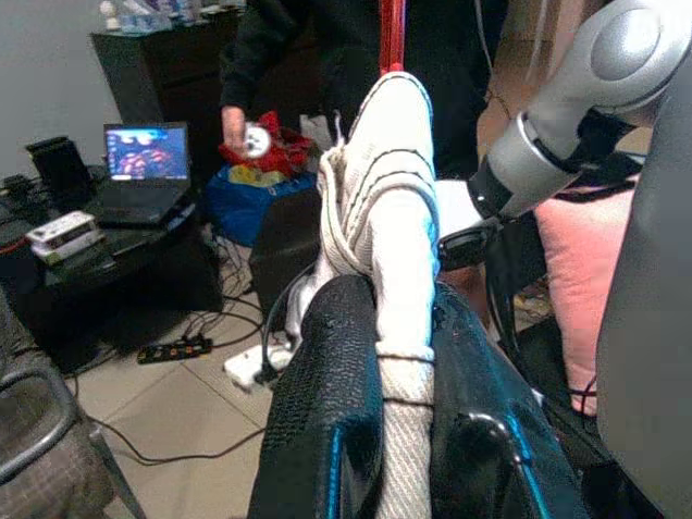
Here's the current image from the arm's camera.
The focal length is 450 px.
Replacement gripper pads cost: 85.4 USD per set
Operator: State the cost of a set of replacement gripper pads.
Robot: 85.4 USD per set
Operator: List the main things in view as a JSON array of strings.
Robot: ["black gripper jaws", "white fabric item with stitched seams", "laptop", "dark table", "person in dark clothing", "silver and black robot arm", "pink cushion", "power strip", "cables", "blue bag", "red bag", "tiled floor"]
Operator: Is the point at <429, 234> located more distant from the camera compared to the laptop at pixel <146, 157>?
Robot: no
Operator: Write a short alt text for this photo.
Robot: A gripper holds a white fabric item in a cluttered room while a person in dark clothing stands behind it.
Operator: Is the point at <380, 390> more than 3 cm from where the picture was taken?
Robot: yes
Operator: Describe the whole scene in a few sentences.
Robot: Black gripper jaws hold a white fabric item with dark stitching in the middle of a cluttered room. Behind it stands a person in dark clothing, with a silver and black robot arm and a pink cushion to the right. On the left, a laptop sits on a dark table, and cables and a power strip lie on the tiled floor.
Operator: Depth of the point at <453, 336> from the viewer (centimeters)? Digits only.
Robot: 7.2
